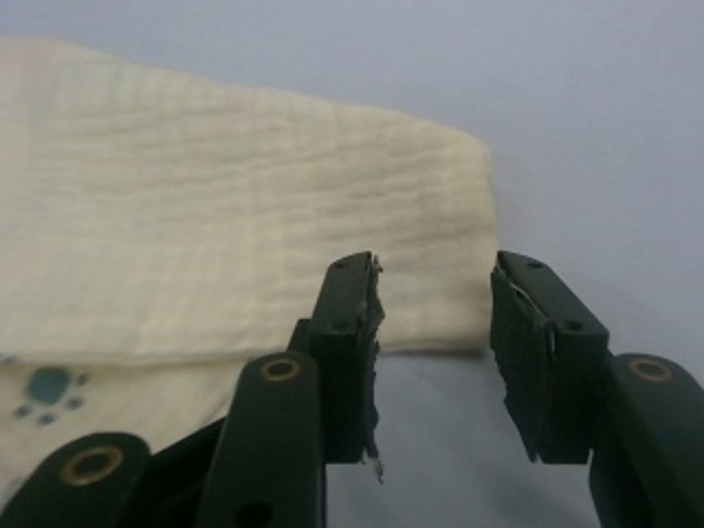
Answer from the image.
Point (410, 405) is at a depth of 115 millimeters.
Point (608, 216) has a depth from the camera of 129 millimeters.
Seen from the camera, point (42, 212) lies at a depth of 162 millimeters.
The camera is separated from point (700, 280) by 116 millimeters.
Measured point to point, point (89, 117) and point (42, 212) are 39 millimeters apart.
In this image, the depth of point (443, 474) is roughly 107 millimeters.
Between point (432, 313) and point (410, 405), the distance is 25 millimeters.
